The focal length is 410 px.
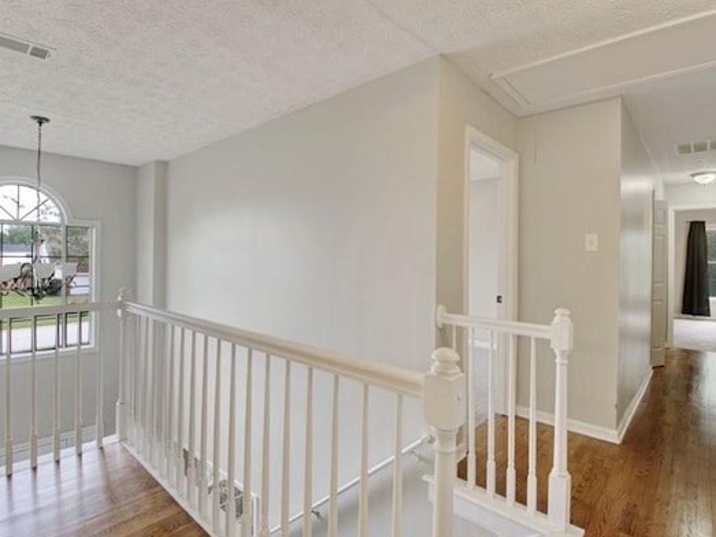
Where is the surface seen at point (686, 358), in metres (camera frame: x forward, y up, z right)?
(5.23, -1.12, 4.12)

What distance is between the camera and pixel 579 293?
2969 mm

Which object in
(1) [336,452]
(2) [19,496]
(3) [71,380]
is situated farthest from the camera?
(3) [71,380]

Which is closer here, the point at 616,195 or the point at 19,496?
the point at 19,496

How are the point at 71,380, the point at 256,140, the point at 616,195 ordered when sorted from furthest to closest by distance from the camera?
the point at 71,380 → the point at 256,140 → the point at 616,195

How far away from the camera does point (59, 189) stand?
470cm

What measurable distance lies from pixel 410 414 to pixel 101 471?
186 cm

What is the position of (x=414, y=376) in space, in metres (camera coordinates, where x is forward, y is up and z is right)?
(1.09, -0.28, 0.15)

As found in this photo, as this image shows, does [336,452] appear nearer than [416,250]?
Yes

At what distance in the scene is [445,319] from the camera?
2.37 meters

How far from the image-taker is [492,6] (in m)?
1.91

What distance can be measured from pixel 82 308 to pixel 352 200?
6.13ft

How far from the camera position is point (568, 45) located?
223cm

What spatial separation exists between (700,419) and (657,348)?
1872 mm

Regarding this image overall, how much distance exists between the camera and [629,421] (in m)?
3.13

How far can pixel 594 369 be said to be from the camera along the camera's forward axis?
9.54 feet

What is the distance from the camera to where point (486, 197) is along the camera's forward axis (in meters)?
5.69

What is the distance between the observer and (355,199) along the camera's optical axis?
2.85 metres

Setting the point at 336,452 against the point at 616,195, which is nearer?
the point at 336,452

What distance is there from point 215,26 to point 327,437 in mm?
2763

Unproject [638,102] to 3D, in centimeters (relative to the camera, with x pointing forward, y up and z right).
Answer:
(292, 117, 197)

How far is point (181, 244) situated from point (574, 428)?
428cm

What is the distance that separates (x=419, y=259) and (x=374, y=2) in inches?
52.9
